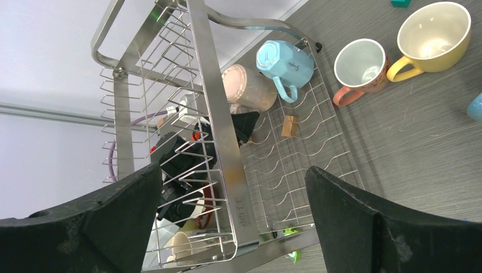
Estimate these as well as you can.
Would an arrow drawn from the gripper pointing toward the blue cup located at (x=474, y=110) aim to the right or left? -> Right.
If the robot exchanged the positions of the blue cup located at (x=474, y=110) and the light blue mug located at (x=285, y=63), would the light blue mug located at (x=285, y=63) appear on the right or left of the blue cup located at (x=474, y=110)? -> Right.
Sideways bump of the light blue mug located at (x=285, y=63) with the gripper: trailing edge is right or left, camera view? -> Left.
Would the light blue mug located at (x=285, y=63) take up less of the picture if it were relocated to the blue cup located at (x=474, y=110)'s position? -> No.
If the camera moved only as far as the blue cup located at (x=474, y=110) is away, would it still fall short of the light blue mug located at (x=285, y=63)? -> Yes.
